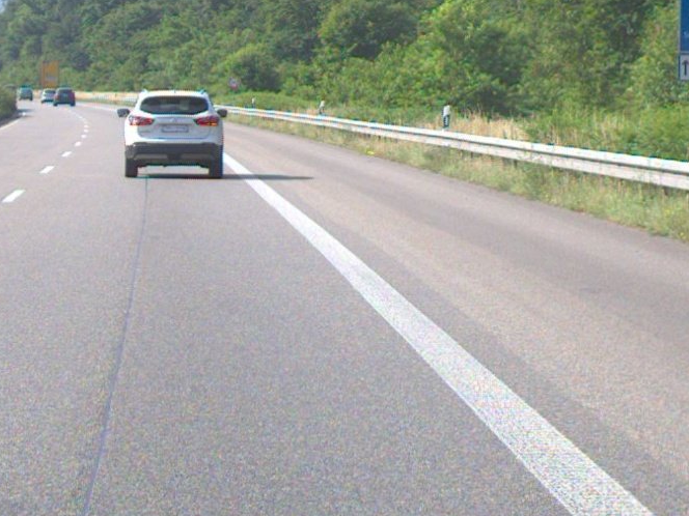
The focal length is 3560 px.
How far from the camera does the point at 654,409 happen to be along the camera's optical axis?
674 inches

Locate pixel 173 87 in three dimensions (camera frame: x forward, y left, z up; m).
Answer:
(62.69, 3.01, 2.99)

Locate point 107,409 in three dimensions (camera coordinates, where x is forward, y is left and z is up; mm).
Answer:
(16724, 1113, -712)

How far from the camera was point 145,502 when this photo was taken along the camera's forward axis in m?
13.1

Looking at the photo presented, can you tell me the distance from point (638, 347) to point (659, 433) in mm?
5227

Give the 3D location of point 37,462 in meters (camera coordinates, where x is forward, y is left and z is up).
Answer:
(14.35, 1.24, -0.82)

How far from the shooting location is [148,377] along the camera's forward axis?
1870 centimetres

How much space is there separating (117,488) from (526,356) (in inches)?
286

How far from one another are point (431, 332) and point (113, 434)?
7.08 metres

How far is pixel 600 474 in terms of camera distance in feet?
46.8

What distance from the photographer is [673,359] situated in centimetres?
2027

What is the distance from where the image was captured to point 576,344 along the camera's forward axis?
842 inches

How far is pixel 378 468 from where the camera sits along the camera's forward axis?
14465 millimetres

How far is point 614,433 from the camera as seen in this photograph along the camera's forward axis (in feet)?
52.1

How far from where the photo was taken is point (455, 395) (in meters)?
17.7
